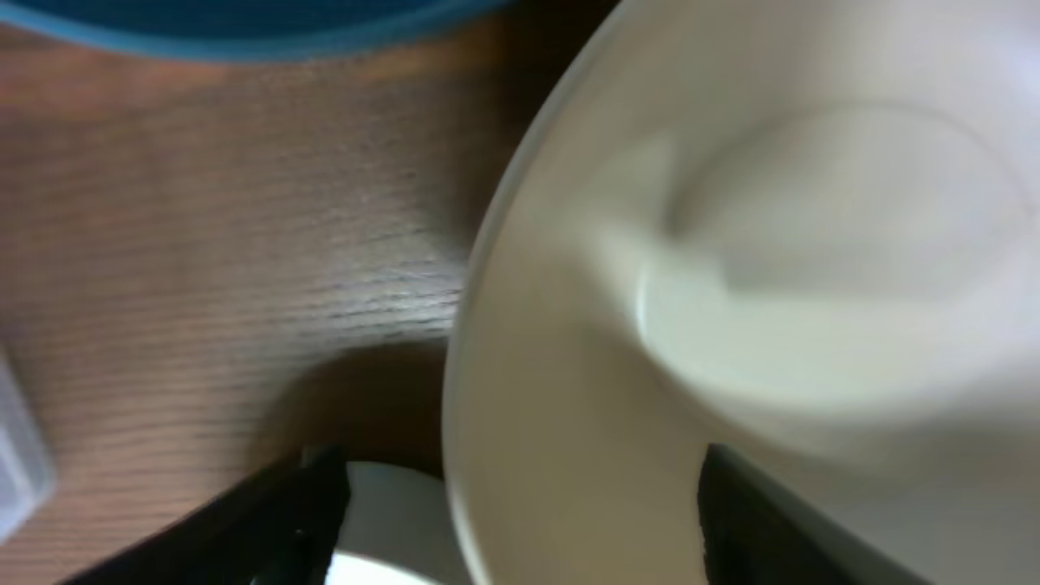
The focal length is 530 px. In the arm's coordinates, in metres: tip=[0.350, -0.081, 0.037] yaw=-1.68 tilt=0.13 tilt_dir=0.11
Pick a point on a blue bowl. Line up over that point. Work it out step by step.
Blue bowl: at (186, 30)
Spot straight below the gripper: (521, 364)
Gap right in the image ≈ -0.078 m
Gap up in the image ≈ 0.083 m
Image right, in the arm's axes = (cos(yaw), sin(yaw)) = (cos(-1.68), sin(-1.68)) = (-0.109, -0.994)
Image up, in the arm's axes = (-sin(yaw), cos(yaw)) = (0.994, -0.109)
Move = gap right × image right + gap up × image up = -0.078 × (-0.109, -0.994) + 0.083 × (0.994, -0.109) = (0.091, 0.068) m
Target = tip + move = (0.350, -0.081) + (0.091, 0.068) = (0.441, -0.013) m
Distance to move = √(0.091² + 0.068²) = 0.114 m
Lined up to begin with (within 0.02 m)? 0.114 ≥ 0.02, so no
